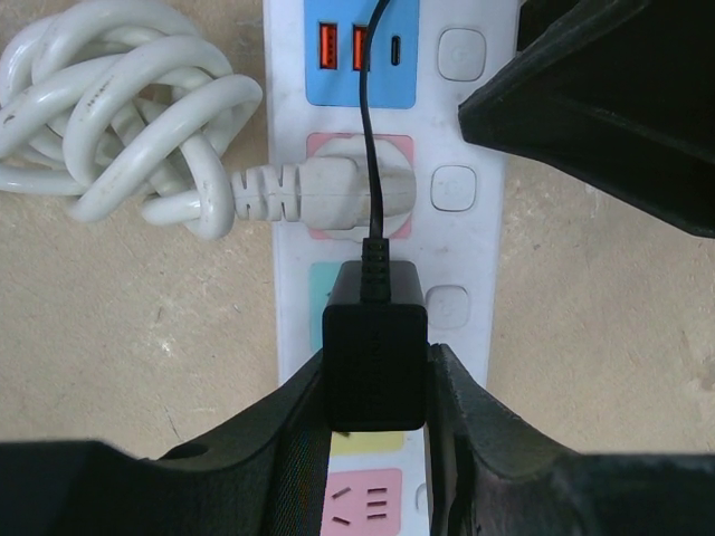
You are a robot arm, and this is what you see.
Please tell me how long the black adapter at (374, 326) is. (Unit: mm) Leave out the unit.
49
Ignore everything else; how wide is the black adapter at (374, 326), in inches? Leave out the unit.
1.0
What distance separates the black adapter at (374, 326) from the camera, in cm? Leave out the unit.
11.7
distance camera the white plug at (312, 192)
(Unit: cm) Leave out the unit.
12.5
